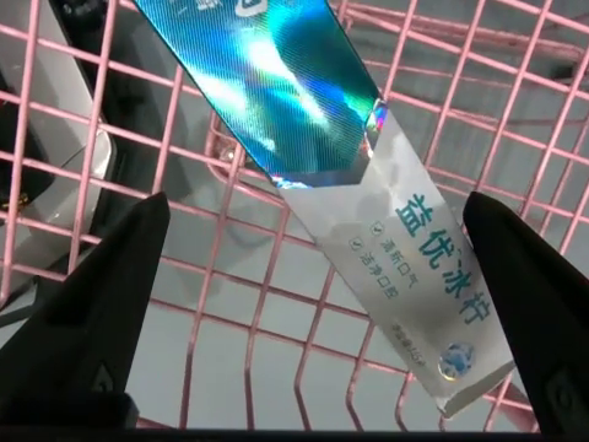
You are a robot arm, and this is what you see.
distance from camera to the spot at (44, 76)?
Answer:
Depth: 50.3 cm.
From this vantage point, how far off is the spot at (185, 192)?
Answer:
The depth is 74.2 cm.
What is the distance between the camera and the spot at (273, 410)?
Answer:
It's roughly 72.1 cm from the lens.
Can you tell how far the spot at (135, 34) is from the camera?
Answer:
It's about 70.7 cm away.
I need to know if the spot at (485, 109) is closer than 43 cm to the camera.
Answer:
no
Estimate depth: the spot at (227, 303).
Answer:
71.2 cm from the camera.
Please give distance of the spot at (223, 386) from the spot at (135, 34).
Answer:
Best guess: 65.5 cm.
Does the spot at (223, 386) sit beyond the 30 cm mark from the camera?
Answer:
yes
